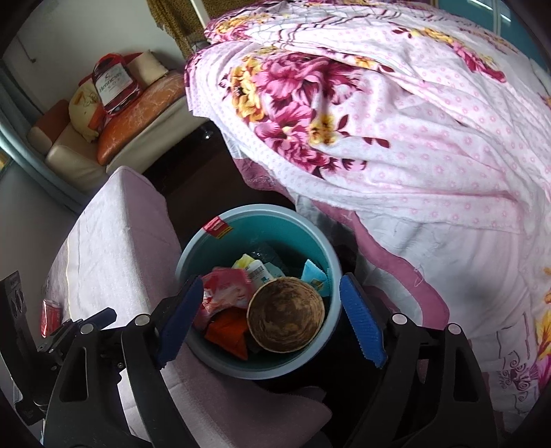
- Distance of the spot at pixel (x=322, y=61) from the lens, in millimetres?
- 206 mm
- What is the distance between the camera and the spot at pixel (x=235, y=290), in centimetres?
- 27.4 cm
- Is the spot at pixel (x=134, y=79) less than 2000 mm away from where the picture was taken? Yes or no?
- Yes
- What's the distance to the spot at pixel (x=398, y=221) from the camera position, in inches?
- 6.8 in
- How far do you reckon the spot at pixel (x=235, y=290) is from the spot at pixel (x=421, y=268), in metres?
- 0.233 m
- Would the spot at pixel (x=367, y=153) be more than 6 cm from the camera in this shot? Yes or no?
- Yes
